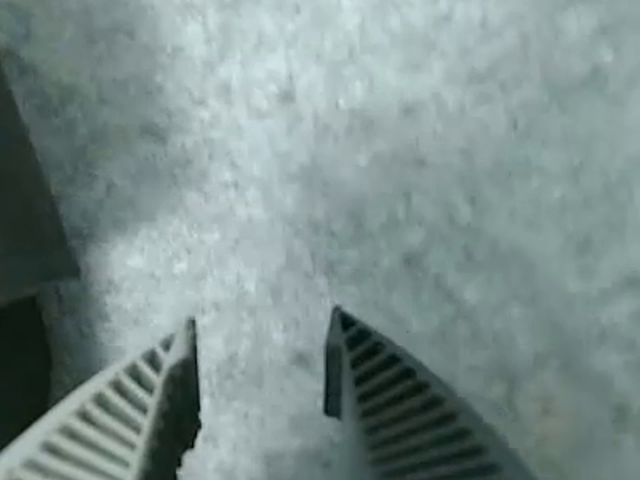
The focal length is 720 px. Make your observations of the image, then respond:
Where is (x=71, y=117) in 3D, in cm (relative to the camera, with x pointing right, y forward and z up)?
(-7.1, 20.3, 3.5)

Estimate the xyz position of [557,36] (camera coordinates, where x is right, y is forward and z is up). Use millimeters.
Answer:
(51, 160, 44)

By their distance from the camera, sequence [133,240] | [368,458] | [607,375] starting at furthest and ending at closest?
1. [133,240]
2. [607,375]
3. [368,458]

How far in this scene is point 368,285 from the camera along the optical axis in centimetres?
17.0

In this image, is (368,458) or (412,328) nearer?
(368,458)

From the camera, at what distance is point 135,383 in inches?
4.31

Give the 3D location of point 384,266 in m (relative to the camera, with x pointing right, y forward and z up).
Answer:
(0.015, 0.169, -0.006)

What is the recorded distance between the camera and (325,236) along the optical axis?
175mm

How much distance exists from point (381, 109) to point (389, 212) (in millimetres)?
25

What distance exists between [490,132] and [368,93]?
1.19 inches

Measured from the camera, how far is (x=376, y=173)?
0.561 ft

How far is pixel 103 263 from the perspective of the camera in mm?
196

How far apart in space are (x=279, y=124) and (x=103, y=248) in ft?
0.200

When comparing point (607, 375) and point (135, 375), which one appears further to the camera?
point (607, 375)

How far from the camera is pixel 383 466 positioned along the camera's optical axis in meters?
0.093

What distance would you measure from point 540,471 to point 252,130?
0.336ft

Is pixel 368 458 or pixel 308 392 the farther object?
pixel 308 392

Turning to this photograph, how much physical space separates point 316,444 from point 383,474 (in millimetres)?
84

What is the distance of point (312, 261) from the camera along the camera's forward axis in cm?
17.5

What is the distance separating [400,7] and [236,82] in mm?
46

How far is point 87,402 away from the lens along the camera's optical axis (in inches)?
3.94

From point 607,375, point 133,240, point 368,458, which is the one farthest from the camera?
point 133,240

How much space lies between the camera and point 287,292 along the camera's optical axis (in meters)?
0.177
